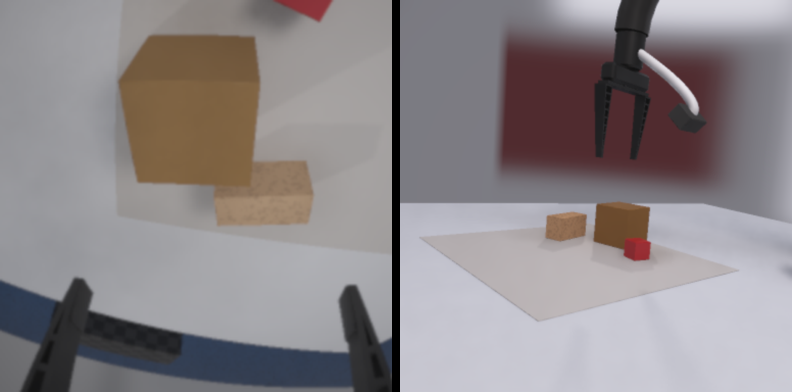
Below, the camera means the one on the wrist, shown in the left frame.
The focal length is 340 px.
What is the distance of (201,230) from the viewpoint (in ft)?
1.032

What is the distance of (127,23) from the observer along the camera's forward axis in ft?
0.585

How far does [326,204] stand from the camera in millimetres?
273

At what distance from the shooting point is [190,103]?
0.145 meters

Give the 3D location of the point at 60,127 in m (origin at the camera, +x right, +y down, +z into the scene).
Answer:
(-0.105, -0.051, 0.241)

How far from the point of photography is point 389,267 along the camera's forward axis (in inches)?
13.55

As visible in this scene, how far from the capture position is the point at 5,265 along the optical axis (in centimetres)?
42.2

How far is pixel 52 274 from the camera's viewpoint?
416 millimetres

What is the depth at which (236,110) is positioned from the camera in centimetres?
14.5

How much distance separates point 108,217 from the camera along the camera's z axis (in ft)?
1.030
